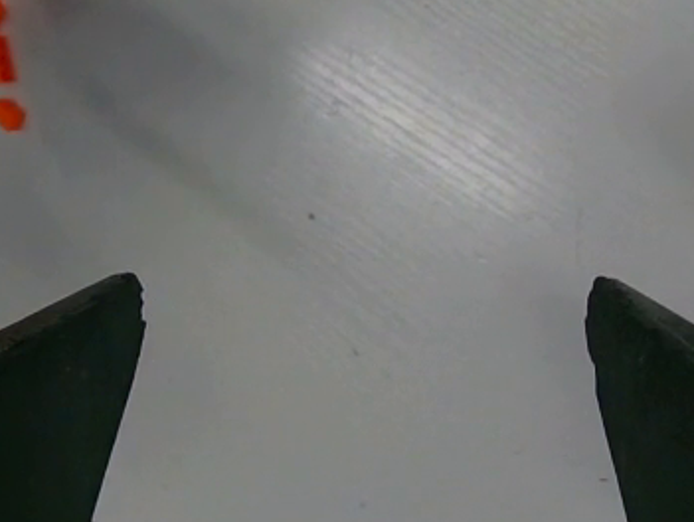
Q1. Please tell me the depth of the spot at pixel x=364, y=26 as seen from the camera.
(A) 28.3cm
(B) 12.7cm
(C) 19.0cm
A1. (A)

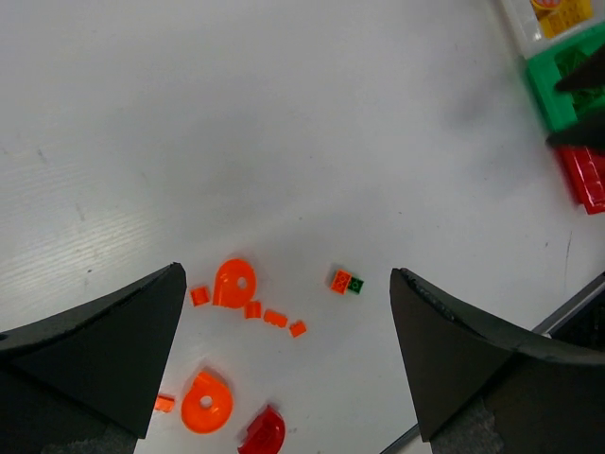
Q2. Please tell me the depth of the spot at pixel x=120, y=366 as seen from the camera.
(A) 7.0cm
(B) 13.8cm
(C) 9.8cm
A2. (C)

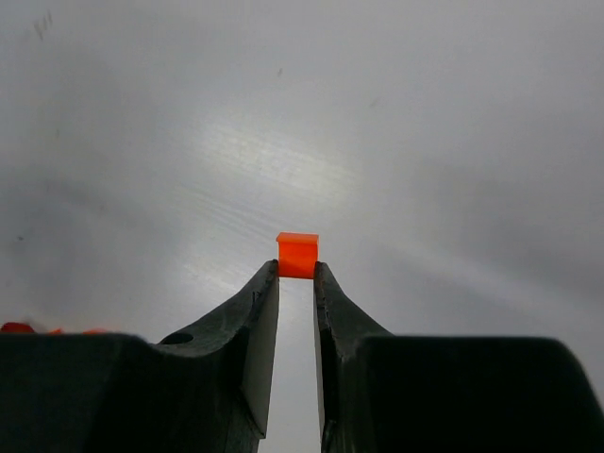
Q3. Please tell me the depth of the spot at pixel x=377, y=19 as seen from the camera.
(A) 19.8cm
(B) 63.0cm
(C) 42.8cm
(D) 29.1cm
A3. (D)

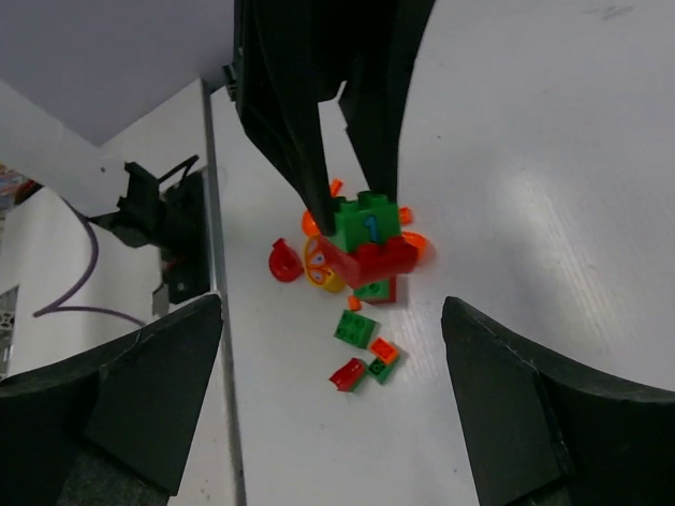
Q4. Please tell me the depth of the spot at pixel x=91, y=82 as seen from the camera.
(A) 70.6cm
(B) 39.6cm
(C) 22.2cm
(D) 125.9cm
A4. (A)

